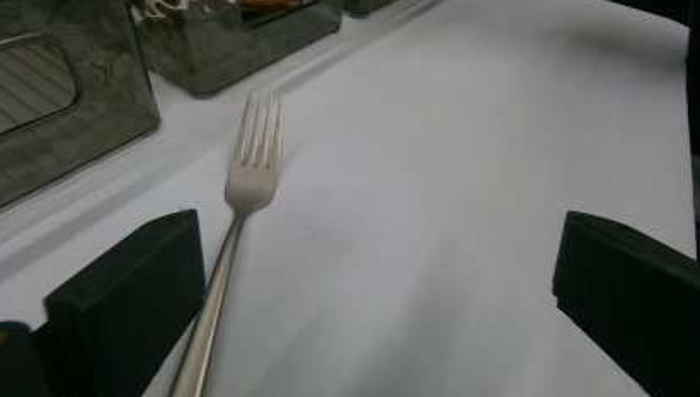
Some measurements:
Work out how far the fork seen at column 240, row 200 is from the camera's viewpoint. Answer in mm. Use a full sentence.
Relative to the camera, the fork seen at column 240, row 200 sits at a depth of 171 millimeters.
Estimate how far from the lens the point at column 80, row 118 is. Answer in mm. Use a full sentence.
Measured from the camera, the point at column 80, row 118 is 159 millimeters away.
How much distance lies between the fork seen at column 240, row 200 and the point at column 258, row 183, point to point (mm)? Use a full sentence.
The real-world distance between the fork seen at column 240, row 200 and the point at column 258, row 183 is approximately 13 millimeters.
Of the point at column 258, row 183 and the point at column 399, row 321, is the latter farther from the camera? Return a boolean.
False
Say the depth of the point at column 351, row 326. Answer in mm. Use a full sentence.
From the lens, the point at column 351, row 326 is about 142 millimeters away.
depth from camera for the point at column 319, row 38
Answer in mm. Use a full sentence.
The z-distance from the camera to the point at column 319, row 38 is 288 millimeters.
Let me know the depth of the point at column 562, row 184. Answer in mm. Use a full sentence.
The camera sees the point at column 562, row 184 at a depth of 216 millimeters.
Estimate the distance that separates the point at column 562, row 184 and the point at column 351, row 326. Answer in mm. Use a full sentence.
Measured point to point, the point at column 562, row 184 and the point at column 351, row 326 are 155 millimeters apart.
